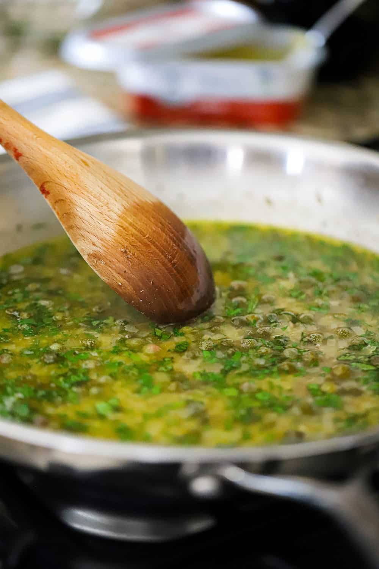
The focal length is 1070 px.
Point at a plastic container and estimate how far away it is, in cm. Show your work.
Pixel: (226, 79)
Endpoints: (122, 98), (320, 61)
Apparent size = sqrt((320 - 122)^2 + (98 - 61)^2) = 201 px
True size ≈ 13.5 cm
Depth = focal length * true size / apparent size = 1070 * 13.5 / 201 = 71.9 cm
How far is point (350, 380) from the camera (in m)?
0.476
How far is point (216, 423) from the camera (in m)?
0.453
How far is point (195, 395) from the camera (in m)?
0.466
